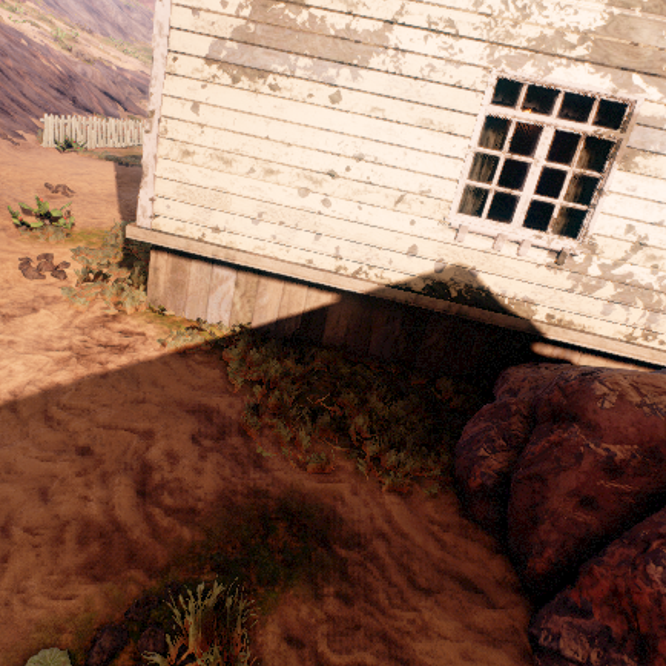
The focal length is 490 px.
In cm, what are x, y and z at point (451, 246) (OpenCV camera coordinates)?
(125, -95, 519)

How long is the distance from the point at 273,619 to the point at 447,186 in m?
4.01

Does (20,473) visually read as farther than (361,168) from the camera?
No

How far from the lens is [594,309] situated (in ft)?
17.3

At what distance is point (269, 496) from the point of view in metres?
3.70

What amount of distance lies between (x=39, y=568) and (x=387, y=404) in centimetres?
316

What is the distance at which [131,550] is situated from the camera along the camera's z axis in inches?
121

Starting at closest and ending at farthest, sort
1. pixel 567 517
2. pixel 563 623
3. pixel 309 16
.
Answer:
pixel 563 623, pixel 567 517, pixel 309 16

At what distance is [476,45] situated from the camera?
4.41m

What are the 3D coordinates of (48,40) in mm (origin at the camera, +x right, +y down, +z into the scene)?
(-14043, -14450, 22436)

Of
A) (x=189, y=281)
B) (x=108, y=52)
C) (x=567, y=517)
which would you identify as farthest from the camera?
(x=108, y=52)

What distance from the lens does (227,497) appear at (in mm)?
3623

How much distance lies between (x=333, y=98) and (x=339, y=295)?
6.95 ft

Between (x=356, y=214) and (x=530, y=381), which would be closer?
(x=530, y=381)

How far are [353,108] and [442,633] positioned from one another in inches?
171

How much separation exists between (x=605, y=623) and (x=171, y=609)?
2.38m

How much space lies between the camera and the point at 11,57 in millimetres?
17485

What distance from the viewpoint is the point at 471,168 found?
5001mm

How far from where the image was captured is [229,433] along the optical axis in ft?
13.9

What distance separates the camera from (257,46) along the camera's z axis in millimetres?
4600

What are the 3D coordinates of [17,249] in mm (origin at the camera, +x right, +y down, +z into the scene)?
(-4526, -1224, 6802)

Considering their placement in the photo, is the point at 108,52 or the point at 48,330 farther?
the point at 108,52

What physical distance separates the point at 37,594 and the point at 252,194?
3869mm
